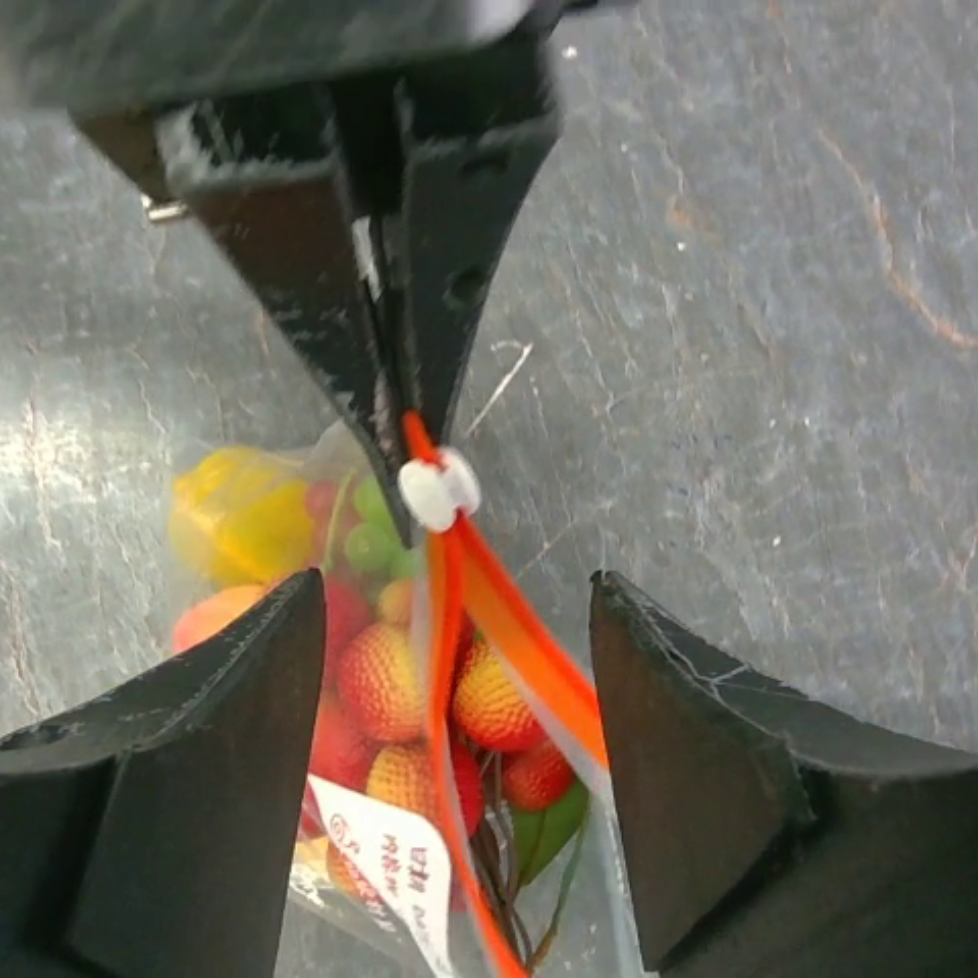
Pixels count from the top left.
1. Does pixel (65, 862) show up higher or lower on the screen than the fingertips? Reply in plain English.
Pixel (65, 862) is lower in the picture.
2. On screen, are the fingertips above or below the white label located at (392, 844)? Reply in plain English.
In the photo, the fingertips are above the white label located at (392, 844).
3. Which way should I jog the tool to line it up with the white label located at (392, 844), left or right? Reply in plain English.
Horizontally, the white label located at (392, 844) is offset from the gripper to the left.
